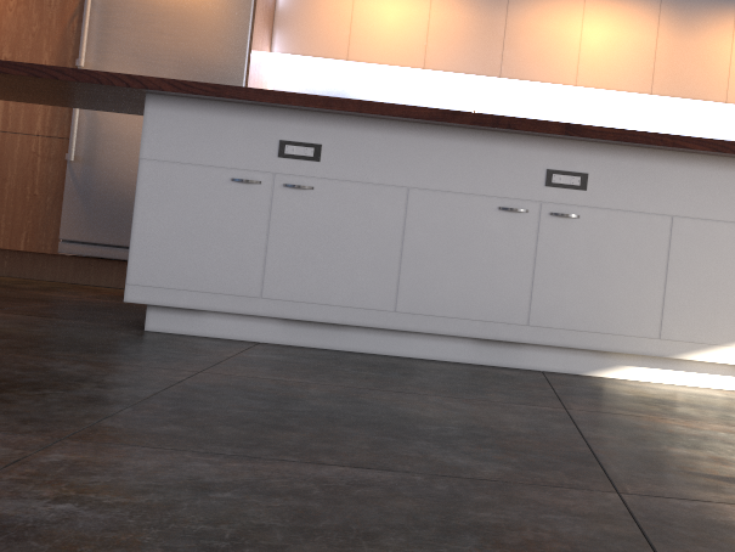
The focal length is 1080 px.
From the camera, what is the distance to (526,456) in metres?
2.42

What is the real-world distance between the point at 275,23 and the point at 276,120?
2.85 meters

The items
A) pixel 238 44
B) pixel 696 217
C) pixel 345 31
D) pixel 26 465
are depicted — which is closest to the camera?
pixel 26 465

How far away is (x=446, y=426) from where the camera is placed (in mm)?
2732

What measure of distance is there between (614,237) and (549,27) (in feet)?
9.80

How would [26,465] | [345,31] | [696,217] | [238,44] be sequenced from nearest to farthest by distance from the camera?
[26,465], [696,217], [238,44], [345,31]

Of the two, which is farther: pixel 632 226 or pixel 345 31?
pixel 345 31

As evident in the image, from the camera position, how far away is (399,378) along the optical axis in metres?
3.57

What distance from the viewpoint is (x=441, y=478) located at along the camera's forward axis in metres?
2.13

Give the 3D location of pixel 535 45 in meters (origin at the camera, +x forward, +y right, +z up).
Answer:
(6.72, 1.06, 1.46)

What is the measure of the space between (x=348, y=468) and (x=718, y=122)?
544 centimetres

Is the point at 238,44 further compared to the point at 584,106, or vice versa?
the point at 584,106

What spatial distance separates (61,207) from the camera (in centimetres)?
645

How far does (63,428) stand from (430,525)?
91 centimetres

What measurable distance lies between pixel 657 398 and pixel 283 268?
1505 millimetres

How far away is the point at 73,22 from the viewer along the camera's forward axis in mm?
6410

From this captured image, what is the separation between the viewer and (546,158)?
13.5ft

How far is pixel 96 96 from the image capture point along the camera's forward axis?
4.62 metres

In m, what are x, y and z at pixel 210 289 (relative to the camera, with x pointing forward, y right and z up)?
(4.24, -0.59, -0.05)

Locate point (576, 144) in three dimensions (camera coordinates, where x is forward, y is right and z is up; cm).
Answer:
(410, 81, 51)

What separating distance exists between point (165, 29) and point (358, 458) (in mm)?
4564

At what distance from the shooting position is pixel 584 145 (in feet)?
13.4
